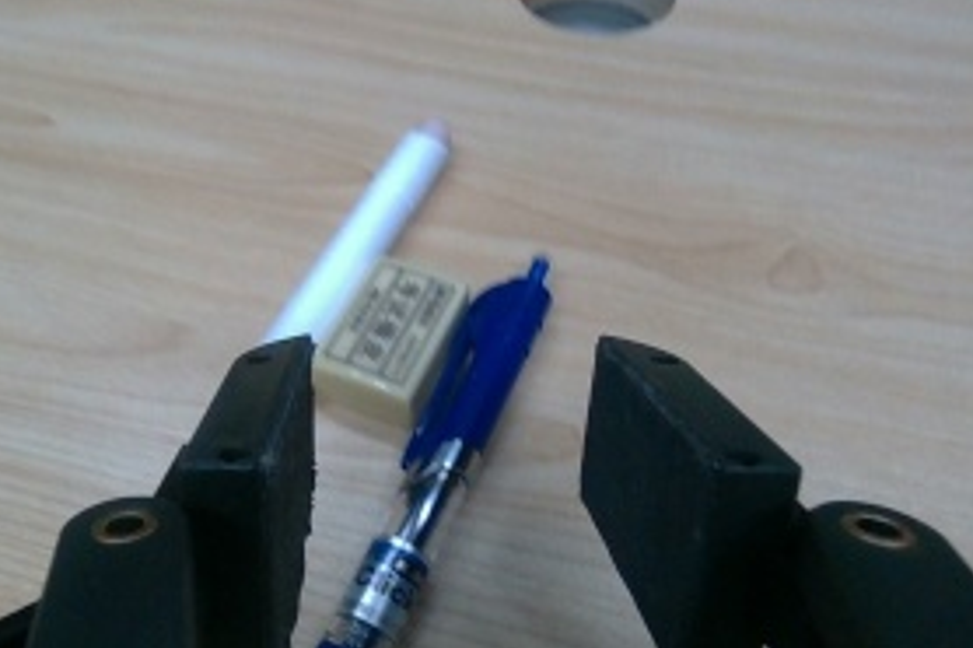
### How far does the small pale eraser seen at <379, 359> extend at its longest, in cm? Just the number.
3.4

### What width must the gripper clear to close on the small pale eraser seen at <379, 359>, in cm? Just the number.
2.3

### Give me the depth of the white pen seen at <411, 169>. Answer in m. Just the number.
0.186

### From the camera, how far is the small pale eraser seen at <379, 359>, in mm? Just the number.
152

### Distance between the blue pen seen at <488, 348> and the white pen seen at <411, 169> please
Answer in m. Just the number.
0.055

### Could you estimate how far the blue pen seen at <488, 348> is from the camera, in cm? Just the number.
15.6

